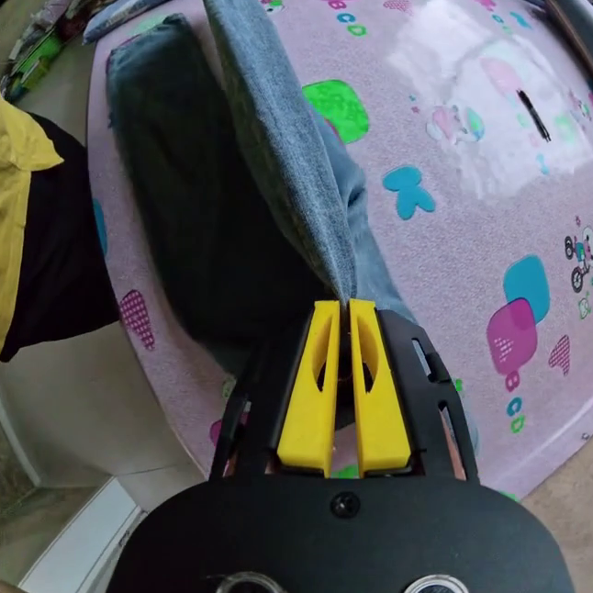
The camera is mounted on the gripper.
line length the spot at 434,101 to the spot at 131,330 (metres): 0.753
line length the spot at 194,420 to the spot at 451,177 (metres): 0.682
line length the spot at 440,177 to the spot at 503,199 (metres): 0.156
